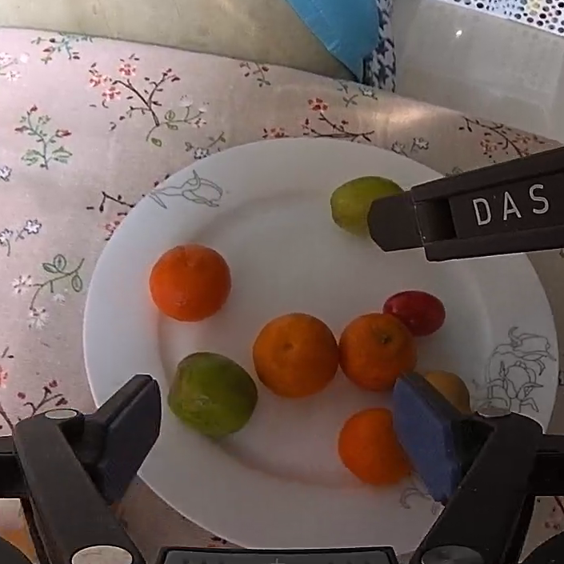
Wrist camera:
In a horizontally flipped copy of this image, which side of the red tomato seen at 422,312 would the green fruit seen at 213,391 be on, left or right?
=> Right
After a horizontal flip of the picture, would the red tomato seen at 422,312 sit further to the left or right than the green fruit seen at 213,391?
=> Left
